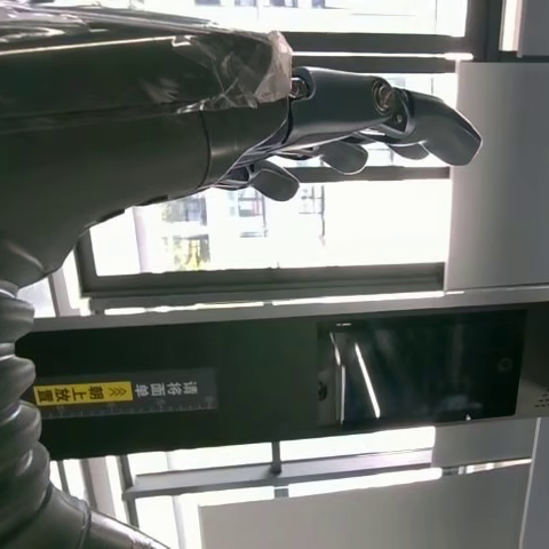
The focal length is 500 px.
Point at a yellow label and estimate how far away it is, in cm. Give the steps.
Pixel: (114, 391)
Endpoints: (35, 396), (132, 391)
Span in pixels = sqrt((132 - 35)**2 + (396 - 391)**2) = 97 px
Actual span ~ 9.9 cm
Distance from the camera = focal length * actual span / span in pixels = 500 * 9.9 / 97 = 51.0 cm
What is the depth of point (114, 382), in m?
0.51
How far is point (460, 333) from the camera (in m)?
0.53
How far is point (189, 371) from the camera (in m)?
0.52
